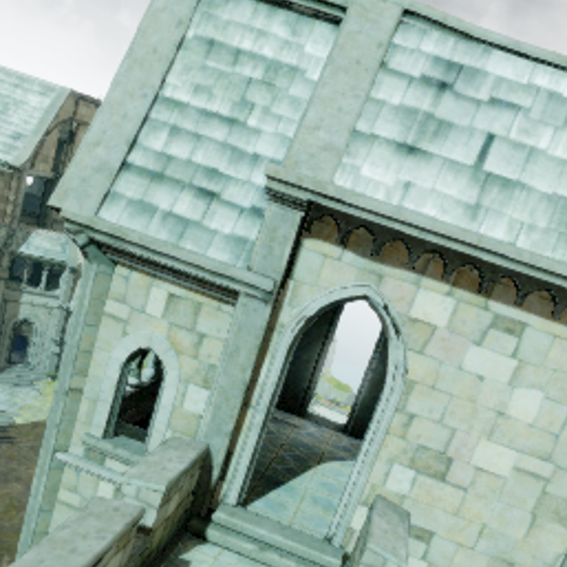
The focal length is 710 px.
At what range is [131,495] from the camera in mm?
9275

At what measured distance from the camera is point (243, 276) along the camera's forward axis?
431 inches

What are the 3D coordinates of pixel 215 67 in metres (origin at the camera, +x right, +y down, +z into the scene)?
(-1.16, -3.46, 12.67)

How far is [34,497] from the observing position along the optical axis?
12.5 meters

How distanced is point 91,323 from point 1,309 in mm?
42568

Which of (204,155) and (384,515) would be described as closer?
(384,515)

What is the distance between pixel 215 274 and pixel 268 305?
3.08ft

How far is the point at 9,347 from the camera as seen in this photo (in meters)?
52.1

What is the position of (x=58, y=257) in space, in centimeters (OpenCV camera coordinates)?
(-1646, -165, 5245)

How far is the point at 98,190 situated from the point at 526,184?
6443 mm

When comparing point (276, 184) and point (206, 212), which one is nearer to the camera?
point (276, 184)

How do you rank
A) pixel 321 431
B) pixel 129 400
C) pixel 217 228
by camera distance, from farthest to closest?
pixel 321 431, pixel 129 400, pixel 217 228

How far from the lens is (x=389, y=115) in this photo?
36.0 feet

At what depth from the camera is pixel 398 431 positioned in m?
11.2

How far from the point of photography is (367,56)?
36.9 ft

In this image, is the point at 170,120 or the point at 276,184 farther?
the point at 170,120

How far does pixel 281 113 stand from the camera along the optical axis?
485 inches

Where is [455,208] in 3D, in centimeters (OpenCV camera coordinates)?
(240, -97, 1037)

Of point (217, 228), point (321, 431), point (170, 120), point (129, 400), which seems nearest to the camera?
point (217, 228)

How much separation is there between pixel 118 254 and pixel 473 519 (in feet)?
23.6

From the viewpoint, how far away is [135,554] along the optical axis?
875 centimetres

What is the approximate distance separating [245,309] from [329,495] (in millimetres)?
4956

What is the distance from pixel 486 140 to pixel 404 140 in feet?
3.81
